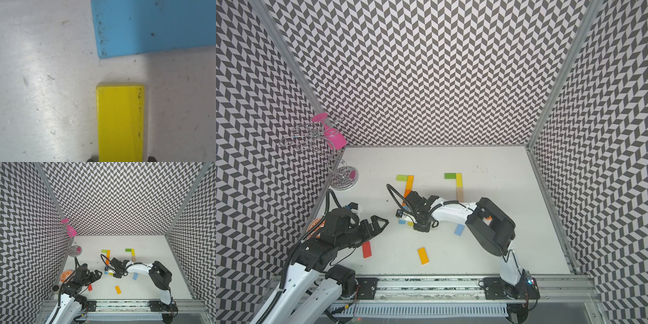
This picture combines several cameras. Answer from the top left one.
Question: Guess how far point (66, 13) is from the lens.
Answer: Close to 8.0 cm.

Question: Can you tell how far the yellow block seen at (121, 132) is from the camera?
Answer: Its depth is about 7.6 cm.

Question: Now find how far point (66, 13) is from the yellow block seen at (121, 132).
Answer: About 7.4 cm, straight-line.

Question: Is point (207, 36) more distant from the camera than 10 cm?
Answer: no

